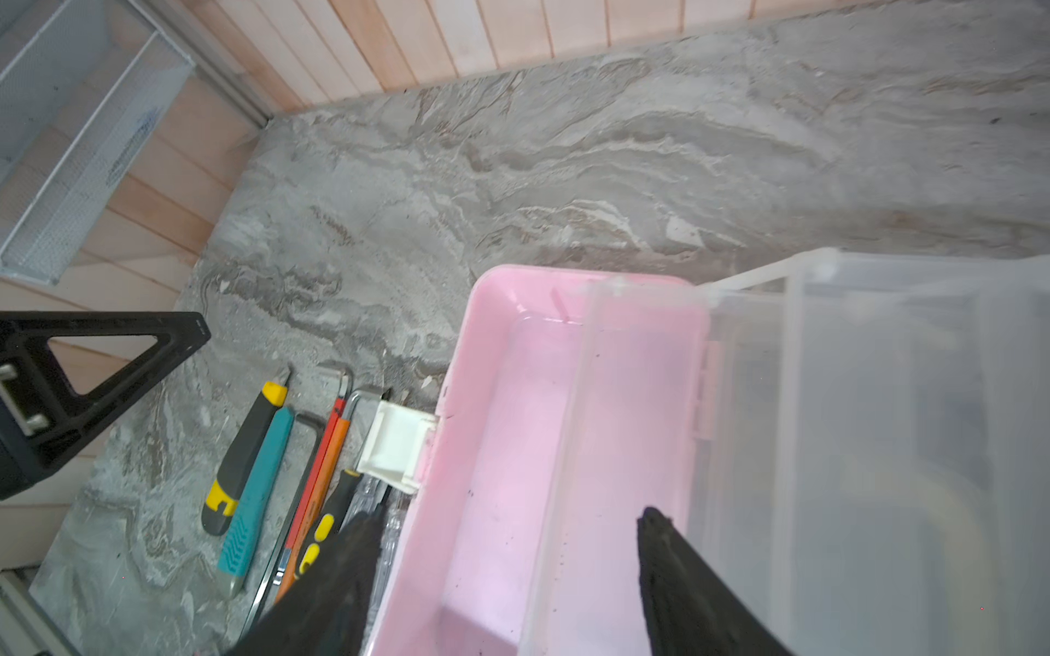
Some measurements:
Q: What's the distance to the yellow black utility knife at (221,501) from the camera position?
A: Around 36.4 centimeters.
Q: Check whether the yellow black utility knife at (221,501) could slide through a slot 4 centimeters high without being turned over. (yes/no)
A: Yes.
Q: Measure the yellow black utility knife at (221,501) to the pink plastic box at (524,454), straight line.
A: Close to 31.3 centimeters.
